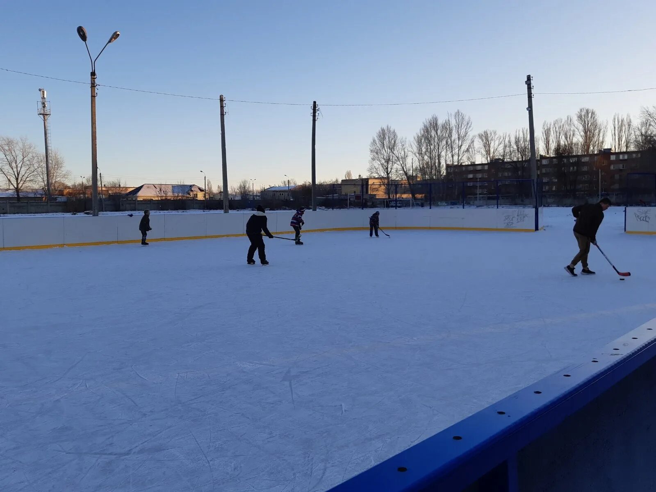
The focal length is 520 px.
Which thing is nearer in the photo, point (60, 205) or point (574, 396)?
point (574, 396)

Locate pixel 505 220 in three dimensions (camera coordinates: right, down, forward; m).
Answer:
(8.41, -1.19, 24.80)

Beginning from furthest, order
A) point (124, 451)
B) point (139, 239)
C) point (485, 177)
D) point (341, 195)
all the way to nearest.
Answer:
point (485, 177)
point (341, 195)
point (139, 239)
point (124, 451)

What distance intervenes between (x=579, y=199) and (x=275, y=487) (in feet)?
138

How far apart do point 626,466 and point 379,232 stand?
23.9m

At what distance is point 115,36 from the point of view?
17.9 meters

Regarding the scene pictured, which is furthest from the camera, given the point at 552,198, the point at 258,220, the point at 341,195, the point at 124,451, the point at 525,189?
the point at 552,198

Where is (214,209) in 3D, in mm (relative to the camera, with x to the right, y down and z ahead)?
(-9918, -3163, 45688)

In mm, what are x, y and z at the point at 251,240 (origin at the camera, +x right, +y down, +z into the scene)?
(-1761, -138, 12133)

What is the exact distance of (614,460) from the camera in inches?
74.4

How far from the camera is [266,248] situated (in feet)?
54.5

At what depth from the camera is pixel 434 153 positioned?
2312 inches

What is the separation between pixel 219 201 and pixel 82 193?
23182mm

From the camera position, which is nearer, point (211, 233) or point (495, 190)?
point (211, 233)

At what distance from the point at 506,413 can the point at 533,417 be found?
8 centimetres

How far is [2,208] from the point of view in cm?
3766

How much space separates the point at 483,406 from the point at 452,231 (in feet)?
74.9

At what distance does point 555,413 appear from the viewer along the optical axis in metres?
1.51

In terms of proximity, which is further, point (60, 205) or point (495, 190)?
point (60, 205)

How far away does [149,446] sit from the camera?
307cm

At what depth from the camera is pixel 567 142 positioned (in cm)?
6184

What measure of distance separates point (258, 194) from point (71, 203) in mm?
26415

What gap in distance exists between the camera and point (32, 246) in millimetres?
16219
